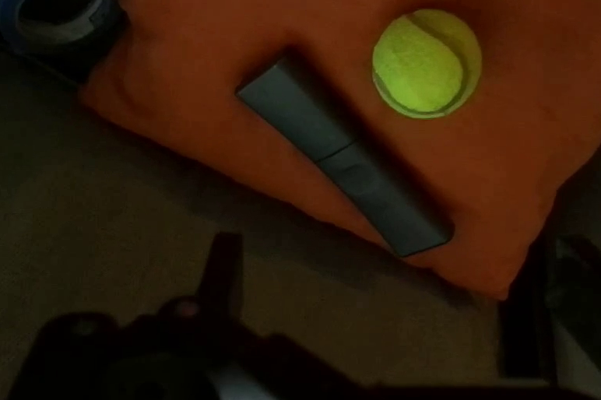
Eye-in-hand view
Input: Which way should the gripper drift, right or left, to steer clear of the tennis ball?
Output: Left
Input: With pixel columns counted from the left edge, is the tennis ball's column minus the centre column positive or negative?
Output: Positive
